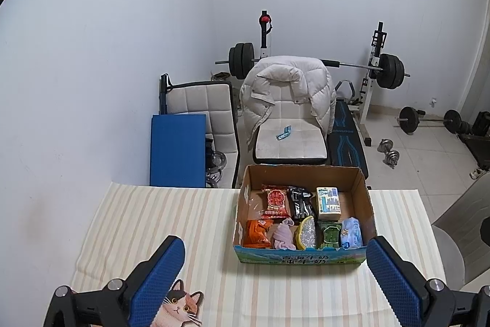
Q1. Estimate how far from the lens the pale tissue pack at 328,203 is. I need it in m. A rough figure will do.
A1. 0.59 m or so.

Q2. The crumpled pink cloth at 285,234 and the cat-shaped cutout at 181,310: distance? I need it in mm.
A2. They're about 334 mm apart.

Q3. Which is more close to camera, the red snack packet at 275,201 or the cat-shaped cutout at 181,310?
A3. The cat-shaped cutout is nearer the lens.

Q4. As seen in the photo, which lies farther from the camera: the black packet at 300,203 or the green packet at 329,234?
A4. The black packet is farther.

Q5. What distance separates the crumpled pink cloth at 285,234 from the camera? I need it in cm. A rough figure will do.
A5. Roughly 54 cm from the viewpoint.

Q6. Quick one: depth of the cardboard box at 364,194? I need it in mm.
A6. Close to 564 mm.

